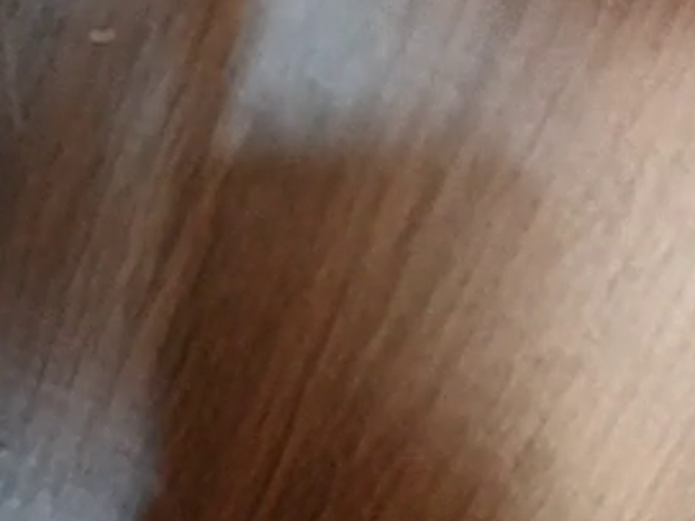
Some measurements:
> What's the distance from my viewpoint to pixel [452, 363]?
88 mm
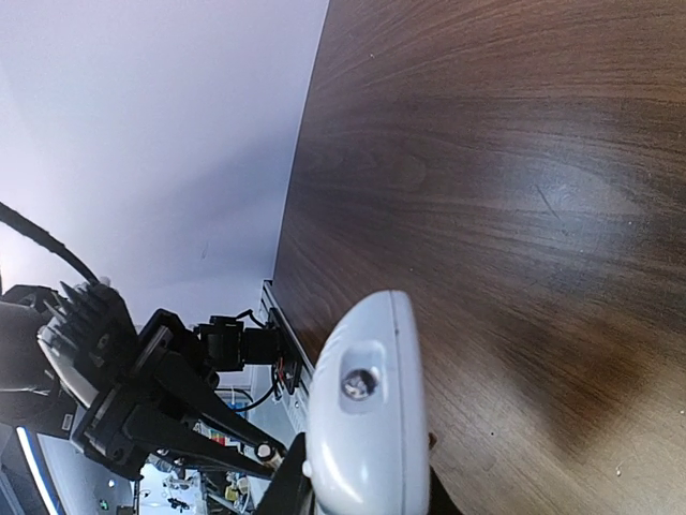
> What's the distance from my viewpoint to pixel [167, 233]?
665 mm
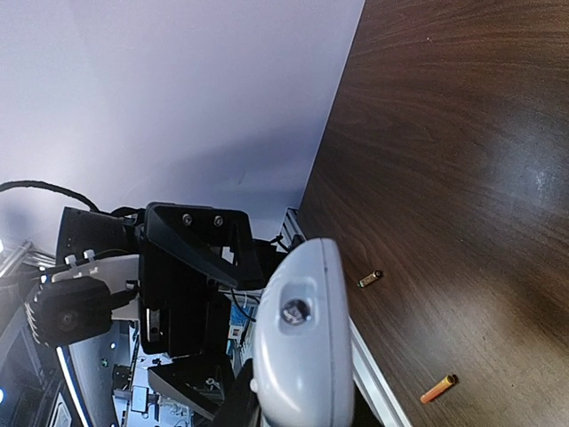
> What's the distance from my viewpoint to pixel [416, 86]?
362 mm
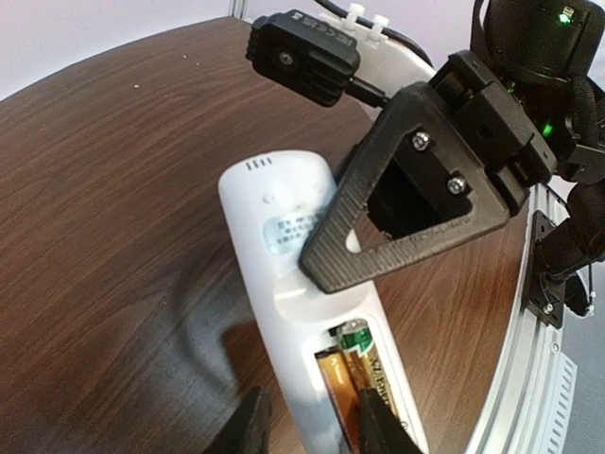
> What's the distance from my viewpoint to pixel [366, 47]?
134 mm
